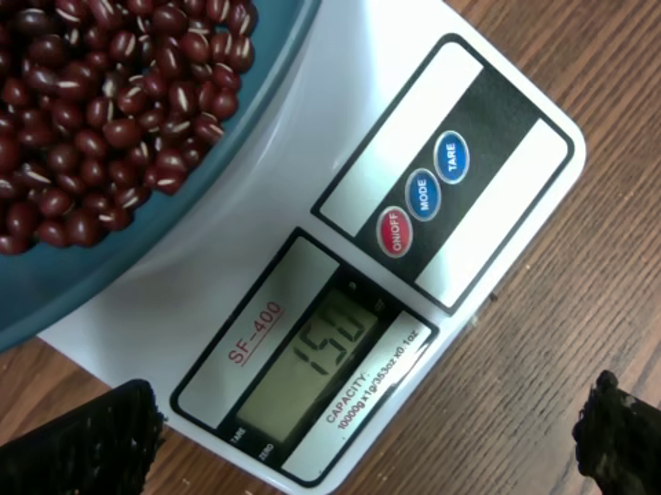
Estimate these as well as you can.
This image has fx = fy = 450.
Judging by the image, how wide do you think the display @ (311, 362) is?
about 0.7 inches
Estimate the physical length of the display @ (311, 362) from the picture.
about 2.0 inches
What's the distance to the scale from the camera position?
about 5.4 inches
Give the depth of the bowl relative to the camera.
about 3.5 inches
